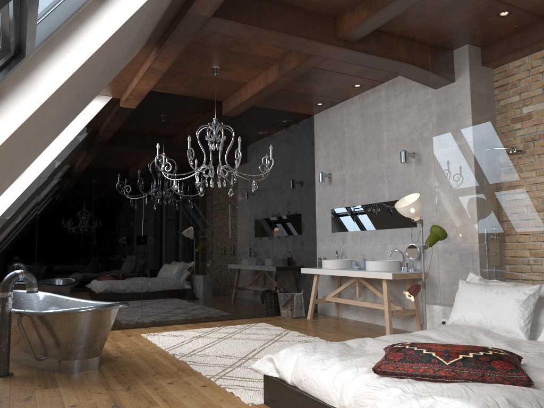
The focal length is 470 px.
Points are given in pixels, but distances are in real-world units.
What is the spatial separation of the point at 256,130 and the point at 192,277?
2542 millimetres

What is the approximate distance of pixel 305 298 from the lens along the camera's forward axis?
7738 millimetres

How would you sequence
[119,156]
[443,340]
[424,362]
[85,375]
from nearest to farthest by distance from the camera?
[424,362] < [443,340] < [85,375] < [119,156]

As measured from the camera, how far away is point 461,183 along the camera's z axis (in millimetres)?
4615

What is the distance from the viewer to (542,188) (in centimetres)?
390

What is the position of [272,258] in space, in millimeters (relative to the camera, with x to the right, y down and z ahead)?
(4, 877, 7515)

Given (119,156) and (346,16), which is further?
(119,156)

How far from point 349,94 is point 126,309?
4455mm

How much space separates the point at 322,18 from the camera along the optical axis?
4.66 meters

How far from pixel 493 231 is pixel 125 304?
3389 mm

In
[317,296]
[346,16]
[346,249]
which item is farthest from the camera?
[317,296]

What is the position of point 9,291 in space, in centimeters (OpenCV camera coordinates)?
(-228, 76, 408)

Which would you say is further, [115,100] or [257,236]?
[257,236]

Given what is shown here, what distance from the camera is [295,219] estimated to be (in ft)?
25.5

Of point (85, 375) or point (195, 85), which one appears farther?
point (195, 85)

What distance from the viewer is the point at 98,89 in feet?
14.4

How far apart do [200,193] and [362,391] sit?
14.1 ft

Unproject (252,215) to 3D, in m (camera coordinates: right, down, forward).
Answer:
(-0.31, 0.18, 7.41)

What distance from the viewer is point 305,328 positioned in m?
6.28

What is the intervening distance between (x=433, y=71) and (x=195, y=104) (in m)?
3.58

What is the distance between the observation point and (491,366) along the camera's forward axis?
226 cm

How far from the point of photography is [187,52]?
5517mm

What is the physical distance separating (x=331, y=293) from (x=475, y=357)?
5.24 m
